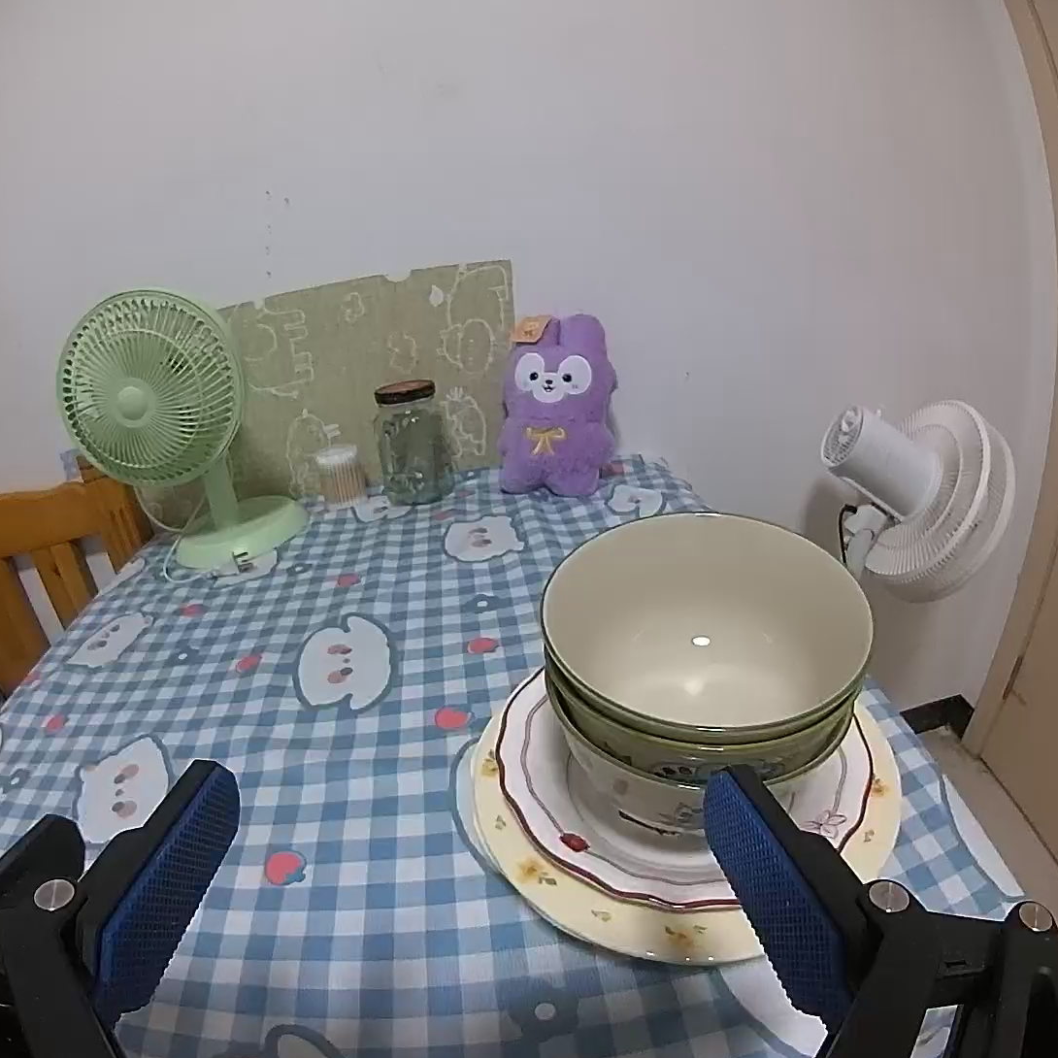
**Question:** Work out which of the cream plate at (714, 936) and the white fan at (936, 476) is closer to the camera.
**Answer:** The cream plate

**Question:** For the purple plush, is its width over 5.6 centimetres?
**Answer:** Yep

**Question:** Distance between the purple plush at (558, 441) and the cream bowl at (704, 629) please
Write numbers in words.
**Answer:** Forty-four centimetres

